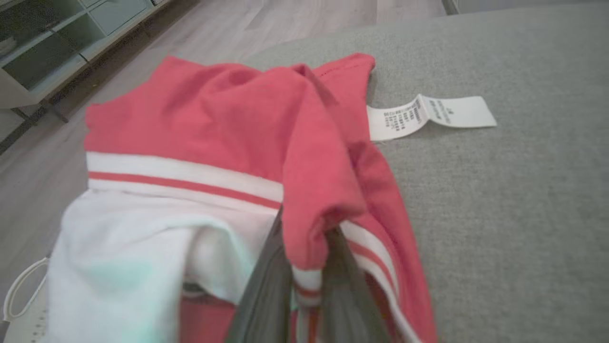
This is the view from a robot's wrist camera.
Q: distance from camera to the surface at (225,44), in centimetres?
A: 131.4 centimetres
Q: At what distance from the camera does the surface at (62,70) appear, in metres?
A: 1.158 metres
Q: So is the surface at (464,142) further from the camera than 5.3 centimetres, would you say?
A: yes
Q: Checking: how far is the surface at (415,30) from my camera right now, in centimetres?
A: 21.8 centimetres
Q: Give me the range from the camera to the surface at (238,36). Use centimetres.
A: 134.4 centimetres
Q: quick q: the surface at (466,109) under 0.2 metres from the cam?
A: yes
